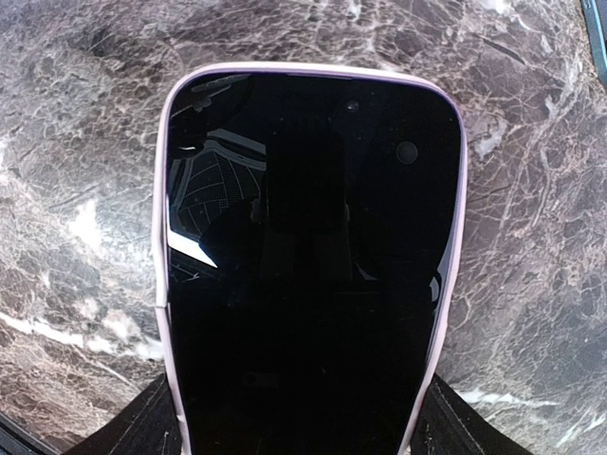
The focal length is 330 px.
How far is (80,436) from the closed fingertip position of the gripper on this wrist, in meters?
0.10

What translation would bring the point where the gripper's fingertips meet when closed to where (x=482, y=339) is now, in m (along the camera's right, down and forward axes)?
(0.063, -0.014, 0.000)

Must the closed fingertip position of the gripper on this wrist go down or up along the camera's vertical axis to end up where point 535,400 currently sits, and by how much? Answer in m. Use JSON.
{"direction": "down", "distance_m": 0.022}

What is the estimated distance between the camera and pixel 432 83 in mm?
79

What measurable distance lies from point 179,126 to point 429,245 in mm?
73

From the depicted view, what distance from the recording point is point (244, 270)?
0.08m

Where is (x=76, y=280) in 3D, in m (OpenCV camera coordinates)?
(-0.072, 0.017, 0.090)

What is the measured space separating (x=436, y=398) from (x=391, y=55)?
0.10 meters

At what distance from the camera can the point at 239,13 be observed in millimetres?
78

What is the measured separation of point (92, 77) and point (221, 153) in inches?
2.05

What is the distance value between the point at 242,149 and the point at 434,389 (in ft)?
0.29

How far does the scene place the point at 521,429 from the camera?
0.336 ft

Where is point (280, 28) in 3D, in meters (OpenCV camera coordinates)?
(-0.004, -0.055, 0.079)

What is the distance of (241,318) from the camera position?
8.4cm

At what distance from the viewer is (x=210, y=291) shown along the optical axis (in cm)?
8.4

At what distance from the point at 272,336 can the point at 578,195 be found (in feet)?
0.38

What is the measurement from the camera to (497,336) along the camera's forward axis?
9.4 centimetres

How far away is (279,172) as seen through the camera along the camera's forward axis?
0.08 metres

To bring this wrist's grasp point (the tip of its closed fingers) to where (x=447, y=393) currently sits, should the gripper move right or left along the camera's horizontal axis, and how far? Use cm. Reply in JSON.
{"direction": "right", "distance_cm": 4.4}

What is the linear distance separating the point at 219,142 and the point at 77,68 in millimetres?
58

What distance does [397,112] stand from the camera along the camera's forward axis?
0.08 metres

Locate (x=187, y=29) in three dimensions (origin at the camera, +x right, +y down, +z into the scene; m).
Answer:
(-0.031, -0.057, 0.078)
